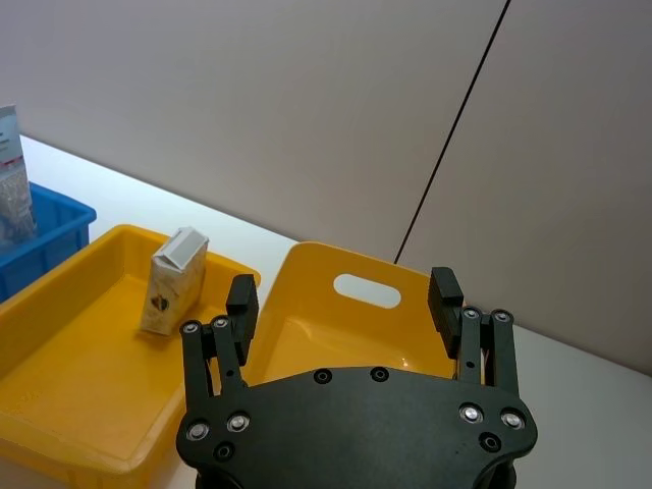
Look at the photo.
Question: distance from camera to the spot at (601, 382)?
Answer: The spot at (601, 382) sits about 0.578 meters away.

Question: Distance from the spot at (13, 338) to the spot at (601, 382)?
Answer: Best guess: 0.724 meters.

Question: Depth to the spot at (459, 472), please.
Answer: It's roughly 0.094 meters from the lens.

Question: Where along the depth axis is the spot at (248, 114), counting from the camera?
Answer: Looks like 0.593 meters.

